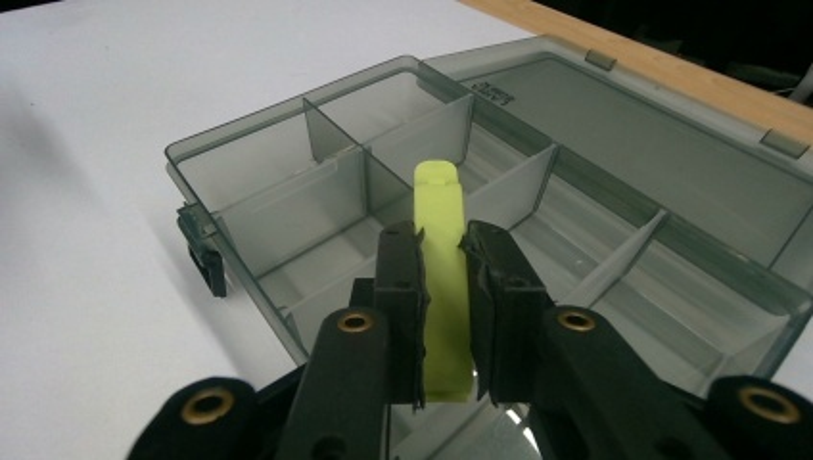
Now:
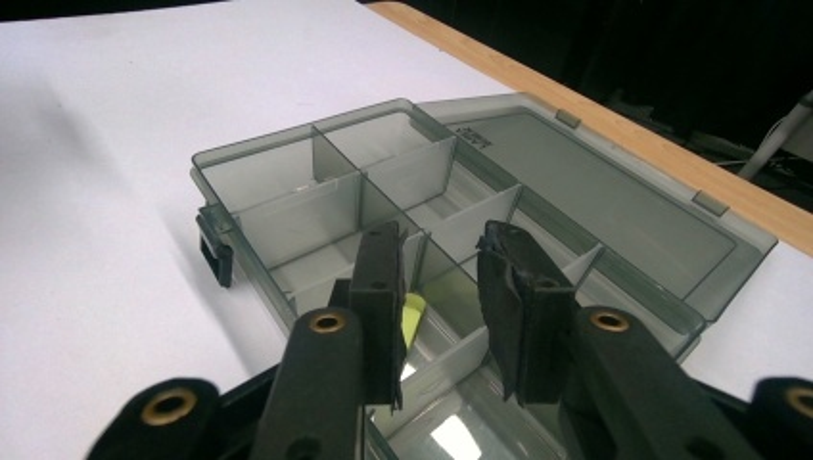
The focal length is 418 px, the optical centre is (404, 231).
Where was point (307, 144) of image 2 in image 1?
[300, 120]
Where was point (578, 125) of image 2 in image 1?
[612, 66]
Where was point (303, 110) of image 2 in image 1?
[298, 81]
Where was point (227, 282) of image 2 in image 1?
[221, 292]
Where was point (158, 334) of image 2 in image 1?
[148, 359]
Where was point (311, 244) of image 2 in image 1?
[315, 237]
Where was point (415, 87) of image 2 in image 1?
[421, 41]
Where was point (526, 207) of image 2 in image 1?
[564, 172]
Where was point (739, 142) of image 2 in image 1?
[781, 69]
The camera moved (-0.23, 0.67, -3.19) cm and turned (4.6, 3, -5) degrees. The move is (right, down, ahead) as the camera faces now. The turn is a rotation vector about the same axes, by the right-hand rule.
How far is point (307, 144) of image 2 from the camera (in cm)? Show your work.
Same point in image 1: (300, 120)
Lens distortion: small
Corrected for the turn = (300, 120) rotated by (-4.6, -3, 5) degrees = (287, 144)
Shift in x = 287 - 307 = -20 px
Pixels from centre = 287 - 404 = -117 px
Depth = (focal length * move right - pixels from centre * move ahead) / shift = (418 * (-0.23) - (-117) * (-3.19)) / (-20) = (-96.14 - 373.23) / (-20) = -469.37 / (-20) = 23.5 cm
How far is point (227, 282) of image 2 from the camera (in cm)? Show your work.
Same point in image 1: (221, 292)
Lens distortion: small
Corrected for the turn = (221, 292) rotated by (-4.6, -3, 5) degrees = (185, 311)
Shift in x = 185 - 227 = -42 px
Pixels from centre = 185 - 404 = -219 px
Depth = (focal length * move right - pixels from centre * move ahead) / shift = (418 * (-0.23) - (-219) * (-3.19)) / (-42) = (-96.14 - 698.61) / (-42) = -794.75 / (-42) = 18.9 cm
